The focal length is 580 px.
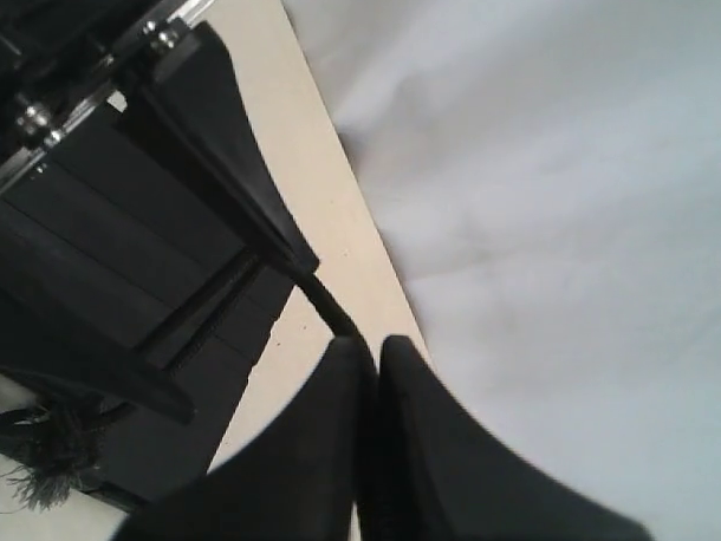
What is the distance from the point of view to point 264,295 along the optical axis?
445 millimetres

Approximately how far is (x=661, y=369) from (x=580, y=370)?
6.9 centimetres

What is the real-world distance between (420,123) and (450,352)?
0.248 meters

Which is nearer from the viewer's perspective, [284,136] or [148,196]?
[148,196]

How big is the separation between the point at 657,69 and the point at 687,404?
0.266m

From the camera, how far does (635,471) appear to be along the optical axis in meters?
0.540

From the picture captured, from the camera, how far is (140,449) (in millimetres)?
367

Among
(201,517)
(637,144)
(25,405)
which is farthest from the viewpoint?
(637,144)

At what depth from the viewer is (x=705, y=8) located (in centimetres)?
36.9

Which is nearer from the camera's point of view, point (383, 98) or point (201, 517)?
point (201, 517)

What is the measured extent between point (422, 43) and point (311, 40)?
13.5 centimetres

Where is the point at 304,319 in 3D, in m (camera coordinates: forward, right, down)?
(0.555, -0.053, 0.046)

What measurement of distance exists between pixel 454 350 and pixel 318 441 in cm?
56.5

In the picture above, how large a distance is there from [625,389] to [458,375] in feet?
0.580

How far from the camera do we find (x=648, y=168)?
0.427 metres

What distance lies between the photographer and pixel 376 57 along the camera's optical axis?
0.539 meters

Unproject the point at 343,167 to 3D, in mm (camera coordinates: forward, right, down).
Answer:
(634, -19, -114)

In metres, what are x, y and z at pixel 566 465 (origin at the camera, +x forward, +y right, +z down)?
(0.591, 0.203, 0.192)

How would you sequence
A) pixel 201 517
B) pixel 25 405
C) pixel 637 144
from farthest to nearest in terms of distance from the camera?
1. pixel 637 144
2. pixel 25 405
3. pixel 201 517

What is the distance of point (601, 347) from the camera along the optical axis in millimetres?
512

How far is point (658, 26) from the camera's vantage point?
1.274 feet

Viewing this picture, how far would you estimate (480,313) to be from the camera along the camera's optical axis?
586mm

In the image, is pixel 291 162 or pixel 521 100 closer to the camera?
pixel 521 100
